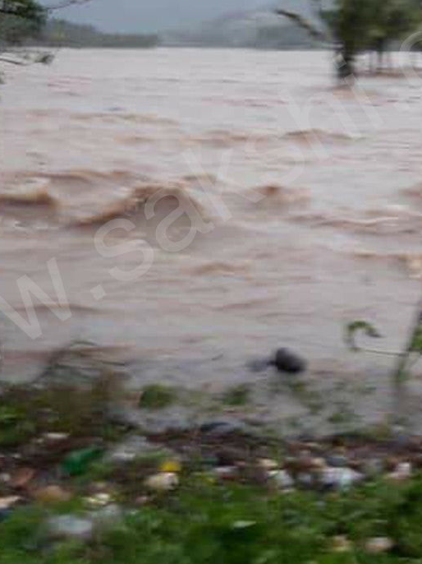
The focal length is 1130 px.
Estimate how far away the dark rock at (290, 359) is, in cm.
443.8
